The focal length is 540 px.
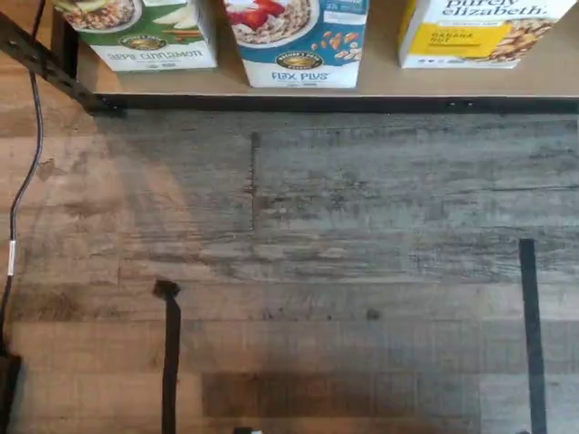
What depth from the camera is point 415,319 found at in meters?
0.696

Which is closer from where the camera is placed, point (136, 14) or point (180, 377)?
point (136, 14)

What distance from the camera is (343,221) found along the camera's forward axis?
2.328ft

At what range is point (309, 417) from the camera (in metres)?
0.696

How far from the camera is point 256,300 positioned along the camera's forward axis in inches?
27.95

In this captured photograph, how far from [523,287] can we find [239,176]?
1.281 feet

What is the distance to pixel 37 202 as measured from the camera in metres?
0.737

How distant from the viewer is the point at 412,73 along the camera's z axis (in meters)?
0.644

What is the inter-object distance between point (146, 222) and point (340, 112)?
29.7 cm

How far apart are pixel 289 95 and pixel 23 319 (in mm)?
457

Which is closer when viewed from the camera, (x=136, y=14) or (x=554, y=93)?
(x=136, y=14)

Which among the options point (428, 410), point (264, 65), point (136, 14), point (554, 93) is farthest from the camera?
point (428, 410)

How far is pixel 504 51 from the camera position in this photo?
584 mm

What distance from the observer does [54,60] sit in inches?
23.13

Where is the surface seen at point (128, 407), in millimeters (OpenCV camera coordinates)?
(-218, 234, 711)

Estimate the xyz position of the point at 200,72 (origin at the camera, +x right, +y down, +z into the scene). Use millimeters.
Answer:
(-115, -183, 652)

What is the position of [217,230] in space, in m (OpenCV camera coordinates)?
(-0.105, 0.004, 0.718)

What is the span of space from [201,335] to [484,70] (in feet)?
1.566

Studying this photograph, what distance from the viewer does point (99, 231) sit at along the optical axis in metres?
0.729

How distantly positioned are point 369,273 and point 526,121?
0.926 ft

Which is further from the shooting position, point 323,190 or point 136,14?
point 323,190

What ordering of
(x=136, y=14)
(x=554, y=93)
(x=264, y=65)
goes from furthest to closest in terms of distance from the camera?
(x=554, y=93)
(x=264, y=65)
(x=136, y=14)

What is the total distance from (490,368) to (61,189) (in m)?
0.604
